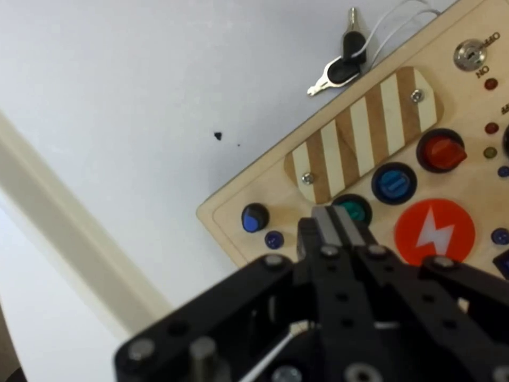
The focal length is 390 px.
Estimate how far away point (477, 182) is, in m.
0.198
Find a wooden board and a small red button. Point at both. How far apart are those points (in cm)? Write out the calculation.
Wooden board: pixel (504, 202), depth ≈ 19.8 cm
Small red button: pixel (445, 155), depth ≈ 19.0 cm
Difference across the image ≈ 4.1 cm
Depth difference = 19.8 − 19.0 = 0.8 cm
Total distance = √(difference across the image² + depth difference²) = √(4.1² + 0.8²) = 4.2 cm
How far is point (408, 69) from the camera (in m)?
0.190
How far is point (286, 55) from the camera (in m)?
0.231
